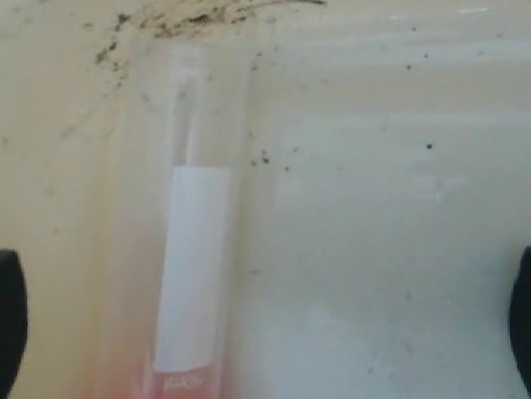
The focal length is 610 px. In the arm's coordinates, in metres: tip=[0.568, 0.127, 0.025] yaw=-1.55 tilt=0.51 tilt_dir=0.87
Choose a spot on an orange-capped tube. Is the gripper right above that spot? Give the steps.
Orange-capped tube: pixel (185, 269)
Going straight down, the gripper lands at: (304, 268)
Offset right in the picture ≈ -0.020 m
Offset up in the picture ≈ 0.002 m
Picture right, in the arm's axes = (cos(yaw), sin(yaw)) = (cos(-1.55), sin(-1.55)) = (0.021, -1.000)
Picture up, in the arm's axes = (-sin(yaw), cos(yaw)) = (1.000, 0.021)
Move = offset right × picture right + offset up × picture up = -0.020 × (0.021, -1.000) + 0.002 × (1.000, 0.021) = (0.002, 0.020) m
Target = tip + move = (0.568, 0.127) + (0.002, 0.020) = (0.570, 0.147) m
Length of the move = √(0.002² + 0.020²) = 0.02010 m
Lined up (within 0.02 m)? 0.02010 ≥ 0.02, so no
